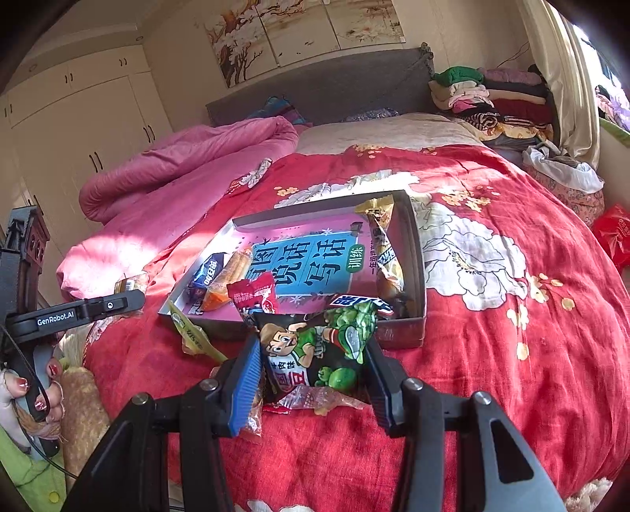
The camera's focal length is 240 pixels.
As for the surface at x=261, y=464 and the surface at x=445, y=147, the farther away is the surface at x=445, y=147.
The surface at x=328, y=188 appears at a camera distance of 47.2 cm.
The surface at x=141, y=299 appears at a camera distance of 18.8 cm.
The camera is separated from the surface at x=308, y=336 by 10.4 cm.
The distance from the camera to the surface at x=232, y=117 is 193.5 cm.
